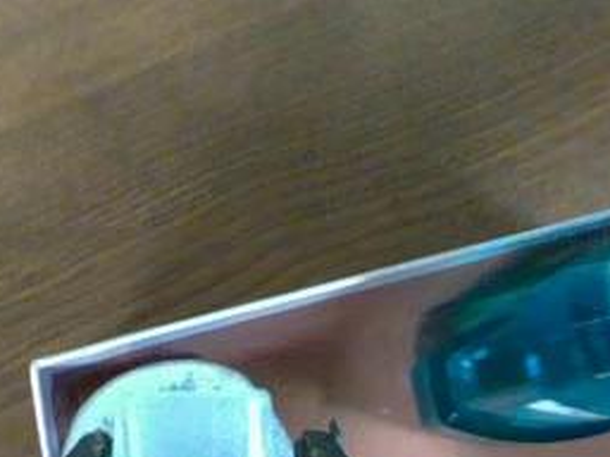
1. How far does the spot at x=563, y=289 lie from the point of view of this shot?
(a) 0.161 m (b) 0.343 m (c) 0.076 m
a
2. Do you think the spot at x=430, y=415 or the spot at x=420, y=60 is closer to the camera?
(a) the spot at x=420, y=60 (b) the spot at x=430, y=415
b
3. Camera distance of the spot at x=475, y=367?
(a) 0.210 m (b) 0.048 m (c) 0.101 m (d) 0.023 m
a
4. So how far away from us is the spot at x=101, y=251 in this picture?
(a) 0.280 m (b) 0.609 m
a
